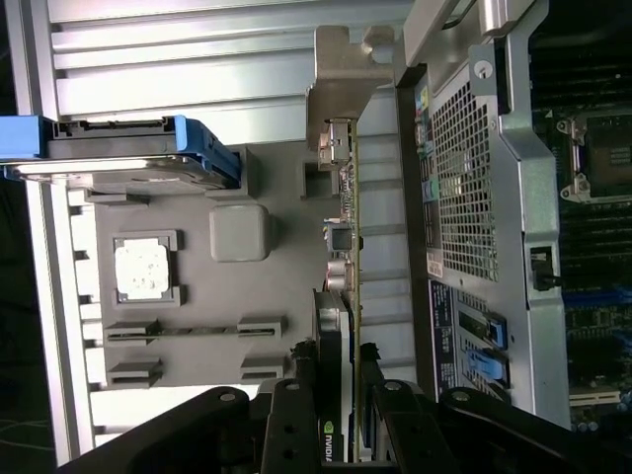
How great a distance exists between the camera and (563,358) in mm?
174

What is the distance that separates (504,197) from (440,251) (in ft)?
0.35

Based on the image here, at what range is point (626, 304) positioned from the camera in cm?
32.4

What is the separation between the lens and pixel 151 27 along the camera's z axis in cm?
33.6

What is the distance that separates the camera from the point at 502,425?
0.290 ft

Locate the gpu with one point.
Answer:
(346,197)

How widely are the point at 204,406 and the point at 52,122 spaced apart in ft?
0.54

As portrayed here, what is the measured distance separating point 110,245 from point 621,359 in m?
0.44

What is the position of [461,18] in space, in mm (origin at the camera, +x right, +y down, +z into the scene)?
(98, -150, 258)

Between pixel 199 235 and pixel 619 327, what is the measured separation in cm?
36.5

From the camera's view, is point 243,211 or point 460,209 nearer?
point 243,211

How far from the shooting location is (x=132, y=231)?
333 millimetres

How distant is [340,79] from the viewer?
0.397 feet

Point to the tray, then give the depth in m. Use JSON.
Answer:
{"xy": [238, 316], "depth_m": 0.338}

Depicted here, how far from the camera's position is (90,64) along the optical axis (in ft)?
1.11

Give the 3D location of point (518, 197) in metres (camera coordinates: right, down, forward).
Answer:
(0.092, -0.020, 0.173)

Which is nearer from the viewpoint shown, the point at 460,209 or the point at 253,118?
the point at 460,209

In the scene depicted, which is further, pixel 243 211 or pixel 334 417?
pixel 243 211

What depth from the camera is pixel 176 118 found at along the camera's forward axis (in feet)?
0.57
